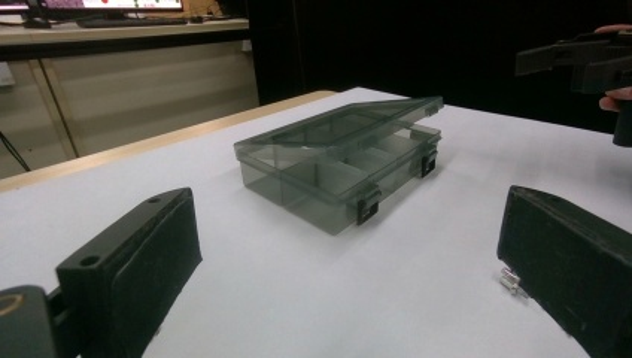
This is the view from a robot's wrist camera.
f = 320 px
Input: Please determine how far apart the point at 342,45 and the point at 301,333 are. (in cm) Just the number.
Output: 122.3
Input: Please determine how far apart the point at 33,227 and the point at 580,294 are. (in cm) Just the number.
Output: 36.8
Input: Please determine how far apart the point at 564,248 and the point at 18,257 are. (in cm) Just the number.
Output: 33.6
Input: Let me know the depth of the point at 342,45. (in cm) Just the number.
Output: 124.8
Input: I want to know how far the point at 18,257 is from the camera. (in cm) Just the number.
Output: 24.6
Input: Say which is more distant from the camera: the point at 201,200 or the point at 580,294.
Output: point at 201,200
